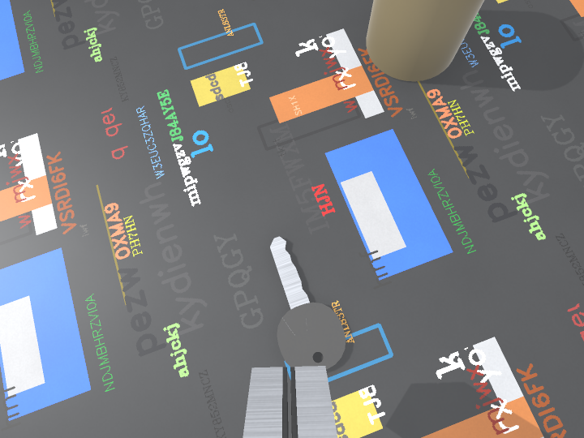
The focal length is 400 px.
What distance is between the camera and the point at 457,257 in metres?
0.16

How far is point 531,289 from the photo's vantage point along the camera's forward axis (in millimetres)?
160

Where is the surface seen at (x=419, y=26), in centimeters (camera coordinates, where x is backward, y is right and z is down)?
(-15.3, 4.9, -7.4)

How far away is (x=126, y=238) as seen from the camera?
0.17 metres

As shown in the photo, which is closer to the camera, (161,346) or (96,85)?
(161,346)

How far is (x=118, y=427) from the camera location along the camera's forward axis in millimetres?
152

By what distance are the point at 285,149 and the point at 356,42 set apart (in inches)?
2.58

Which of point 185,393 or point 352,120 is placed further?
point 352,120

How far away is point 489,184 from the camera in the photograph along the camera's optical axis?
17.2 cm

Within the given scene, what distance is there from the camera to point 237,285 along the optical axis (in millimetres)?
165

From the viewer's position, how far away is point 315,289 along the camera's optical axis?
16.3 centimetres

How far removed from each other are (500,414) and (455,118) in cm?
12.3

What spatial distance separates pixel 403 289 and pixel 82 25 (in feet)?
0.66

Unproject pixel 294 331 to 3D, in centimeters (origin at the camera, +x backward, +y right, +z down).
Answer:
(-15.6, 0.1, 4.4)

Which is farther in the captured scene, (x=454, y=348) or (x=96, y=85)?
(x=96, y=85)

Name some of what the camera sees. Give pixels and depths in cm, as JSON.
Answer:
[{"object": "cylinder", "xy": [418, 35], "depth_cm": 15.8}, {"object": "key", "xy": [305, 319], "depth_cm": 15.7}]

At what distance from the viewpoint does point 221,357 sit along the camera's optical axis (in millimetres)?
158

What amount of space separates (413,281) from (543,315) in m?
0.05
